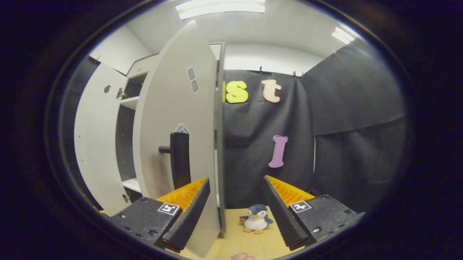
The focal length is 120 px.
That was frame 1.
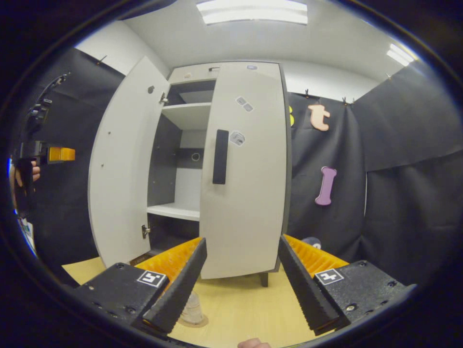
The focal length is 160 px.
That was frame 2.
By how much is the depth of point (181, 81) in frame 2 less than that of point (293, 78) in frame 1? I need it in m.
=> 0.415 metres
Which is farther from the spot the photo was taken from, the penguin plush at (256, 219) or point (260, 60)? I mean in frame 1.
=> point (260, 60)
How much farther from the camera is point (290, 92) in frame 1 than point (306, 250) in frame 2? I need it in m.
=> 0.832 metres
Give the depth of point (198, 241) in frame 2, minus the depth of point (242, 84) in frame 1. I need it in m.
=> -0.855 metres
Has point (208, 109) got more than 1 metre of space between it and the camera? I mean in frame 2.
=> nope
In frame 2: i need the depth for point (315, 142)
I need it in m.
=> 1.018 metres
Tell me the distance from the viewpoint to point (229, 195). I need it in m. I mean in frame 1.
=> 0.869 metres
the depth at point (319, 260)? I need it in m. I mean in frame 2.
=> 0.082 metres
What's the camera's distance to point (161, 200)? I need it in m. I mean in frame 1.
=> 0.076 metres
